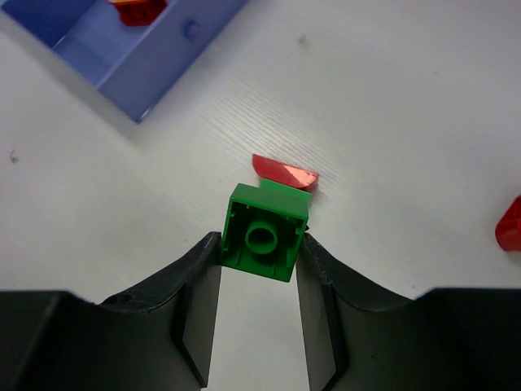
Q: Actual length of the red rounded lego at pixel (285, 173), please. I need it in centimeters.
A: 6.1
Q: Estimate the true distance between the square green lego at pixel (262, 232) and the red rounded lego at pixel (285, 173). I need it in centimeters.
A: 15.7
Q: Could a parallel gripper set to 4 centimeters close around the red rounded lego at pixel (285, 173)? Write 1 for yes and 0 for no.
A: 1
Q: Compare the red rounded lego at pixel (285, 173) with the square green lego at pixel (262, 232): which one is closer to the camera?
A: square green lego
